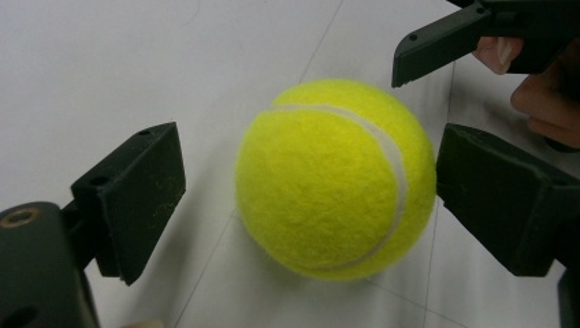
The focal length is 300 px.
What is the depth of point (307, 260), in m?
0.080
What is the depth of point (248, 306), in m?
0.109
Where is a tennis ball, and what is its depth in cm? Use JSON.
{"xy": [335, 167], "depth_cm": 7.2}
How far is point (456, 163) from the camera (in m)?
0.083
